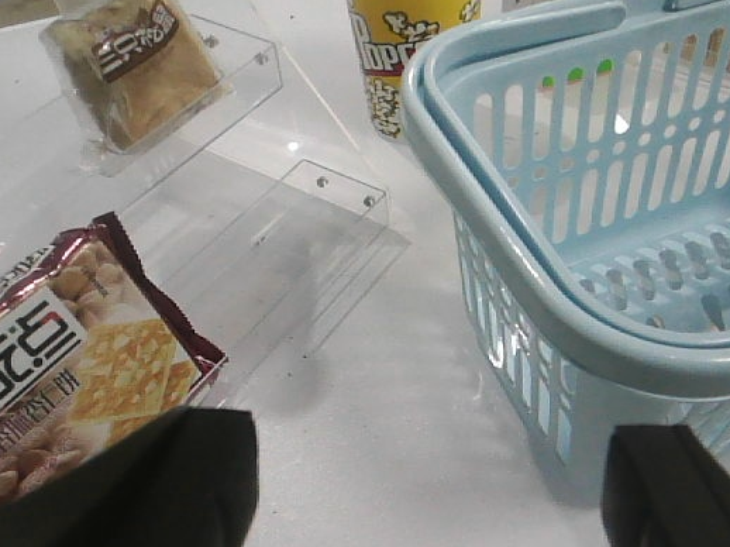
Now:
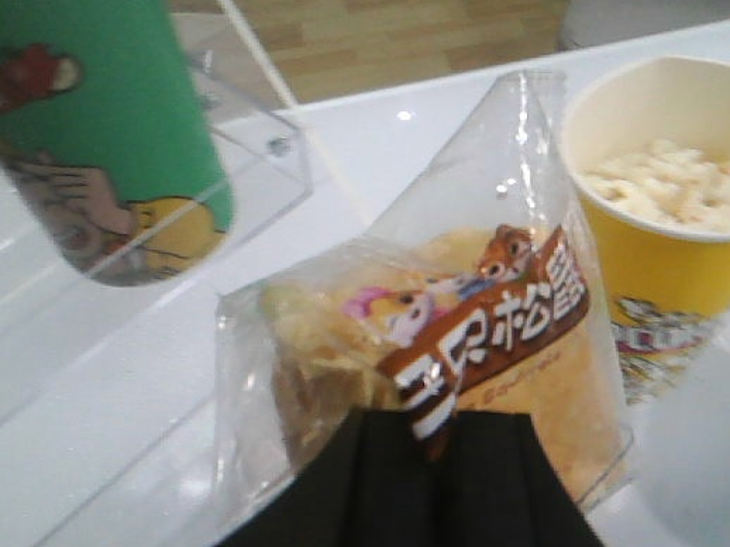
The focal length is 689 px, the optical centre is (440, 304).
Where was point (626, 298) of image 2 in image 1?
[389, 13]
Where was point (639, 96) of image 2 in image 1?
out of view
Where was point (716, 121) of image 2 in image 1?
out of view
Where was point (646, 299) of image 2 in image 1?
[401, 10]
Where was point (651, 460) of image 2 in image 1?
hidden
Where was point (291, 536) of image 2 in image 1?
on the gripper
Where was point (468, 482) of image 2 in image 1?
on the gripper
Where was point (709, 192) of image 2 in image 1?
out of view
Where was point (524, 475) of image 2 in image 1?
on the gripper
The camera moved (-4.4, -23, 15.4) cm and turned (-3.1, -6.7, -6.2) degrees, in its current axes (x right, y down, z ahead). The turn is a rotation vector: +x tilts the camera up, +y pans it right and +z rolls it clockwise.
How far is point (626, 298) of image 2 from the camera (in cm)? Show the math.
Match in image 1: (389, 13)
Lens distortion: small
Corrected for the turn = (389, 13) rotated by (3.1, 6.7, 6.2) degrees = (504, -32)
Disparity in y = -32 − 298 = -330 px
Pixels from centre = -32 − 304 = -336 px
Depth = (focal length × move down − pixels from centre × move ahead) ÷ disparity = (689 × (-23) − (-336) × 15.4) ÷ (-330) = (-15847 − (-5174.4)) ÷ (-330) = -10672.6 ÷ (-330) = 32.3 cm
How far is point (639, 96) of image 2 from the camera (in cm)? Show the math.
Match in image 1: out of view, so can't triangulate
Estimated depth ≈ 34.0 cm
